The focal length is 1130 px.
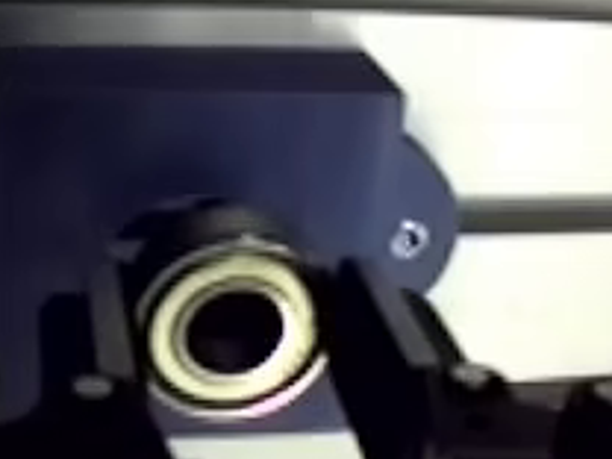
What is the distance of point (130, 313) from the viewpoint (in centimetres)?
17.8

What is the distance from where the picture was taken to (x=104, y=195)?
0.645 feet

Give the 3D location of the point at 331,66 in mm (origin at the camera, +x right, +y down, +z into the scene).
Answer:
(5, -31, 213)

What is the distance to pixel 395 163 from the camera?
0.698 ft

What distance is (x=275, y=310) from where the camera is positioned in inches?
7.21

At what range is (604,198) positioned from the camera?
0.263 m

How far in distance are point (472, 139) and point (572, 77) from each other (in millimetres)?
26

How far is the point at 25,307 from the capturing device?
7.95 inches

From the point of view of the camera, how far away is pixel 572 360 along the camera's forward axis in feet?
0.908

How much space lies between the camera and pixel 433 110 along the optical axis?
0.235m

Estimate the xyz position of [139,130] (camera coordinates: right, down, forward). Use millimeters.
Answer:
(-29, -17, 193)

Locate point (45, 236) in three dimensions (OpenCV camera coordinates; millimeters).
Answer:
(-46, 1, 197)

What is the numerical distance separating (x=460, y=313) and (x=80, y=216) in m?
0.102

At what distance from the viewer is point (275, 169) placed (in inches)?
8.02
